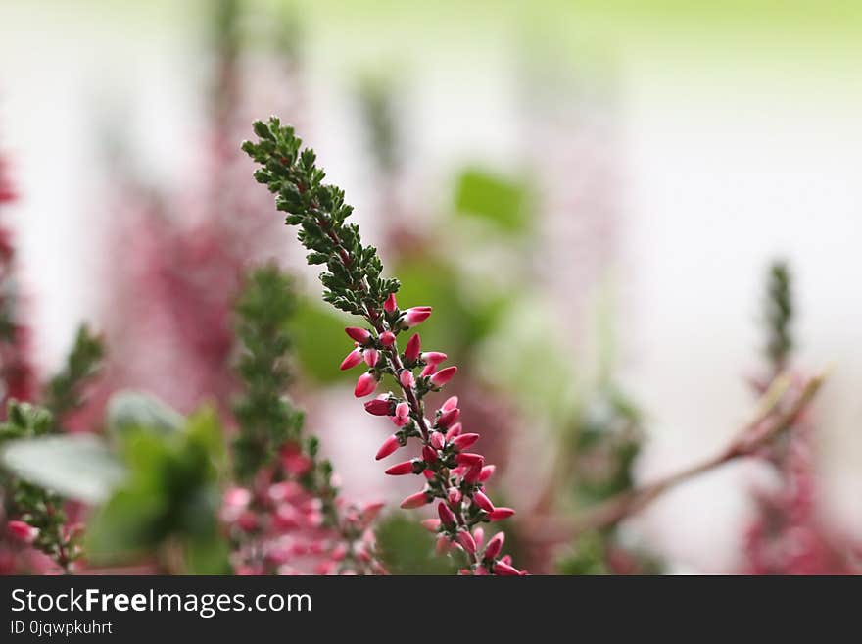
[request] How far from the camera would you say the heather sprig seen at (387, 356) is?
[reply] 169 millimeters.
[request] How far away does the cluster of pink buds seen at (433, 437) sit from the point where this was shot?
[reply] 169 millimeters.
[request] Please report the distance between the lens and the spot at (152, 456).
[reply] 239 millimeters.
[request] Tell me how far it is between the cluster of pink buds seen at (433, 437) and the heather sprig seen at (387, 356).
[reply] 11 millimeters.
[request] Camera distance of the spot at (132, 502)?
[reply] 239 millimeters.
[request] Is the camera more than 100 millimeters away from the spot at (276, 371)?
[reply] Yes.
[request] Give me the direct distance from the spot at (156, 445) to the spot at (132, 502).
[reply] 10 millimeters.
